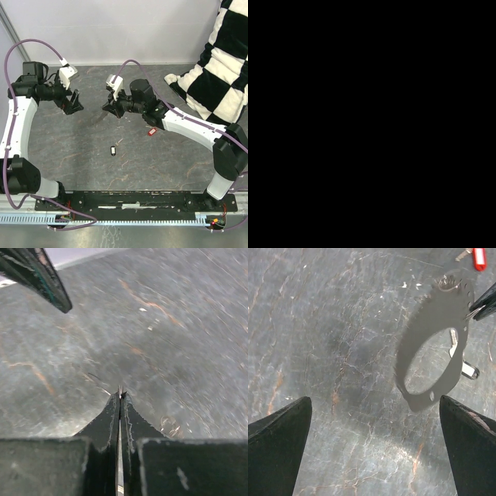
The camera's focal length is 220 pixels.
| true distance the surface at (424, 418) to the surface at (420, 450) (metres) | 0.055 |
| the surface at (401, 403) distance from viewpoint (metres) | 0.381 |
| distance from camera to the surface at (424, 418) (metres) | 0.380 |
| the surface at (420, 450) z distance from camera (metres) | 0.377 |
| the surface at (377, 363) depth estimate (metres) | 0.384 |
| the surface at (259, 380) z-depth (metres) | 0.383 |
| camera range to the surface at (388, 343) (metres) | 0.386 |
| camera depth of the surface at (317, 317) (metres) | 0.389 |
